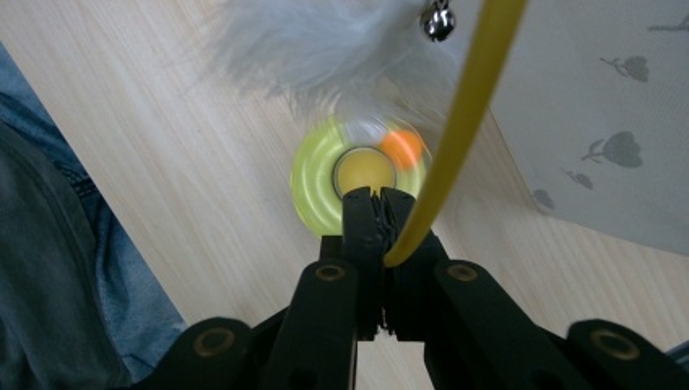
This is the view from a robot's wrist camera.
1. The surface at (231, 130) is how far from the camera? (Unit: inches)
11.0
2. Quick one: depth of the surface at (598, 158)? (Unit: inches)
7.4
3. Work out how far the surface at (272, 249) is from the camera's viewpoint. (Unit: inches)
11.5
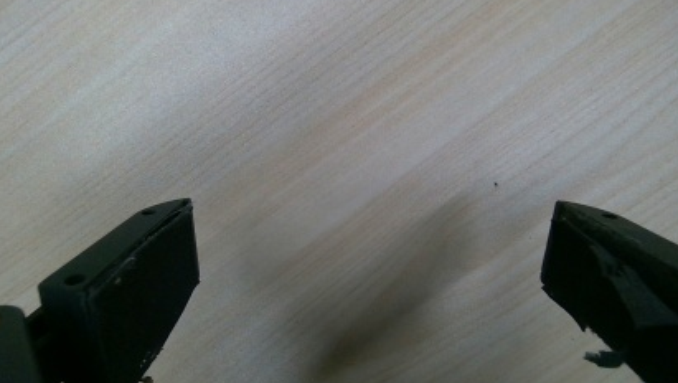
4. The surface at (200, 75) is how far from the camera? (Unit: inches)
4.5
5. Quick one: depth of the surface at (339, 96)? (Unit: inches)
4.6
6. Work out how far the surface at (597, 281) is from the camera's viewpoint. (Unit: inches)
2.8
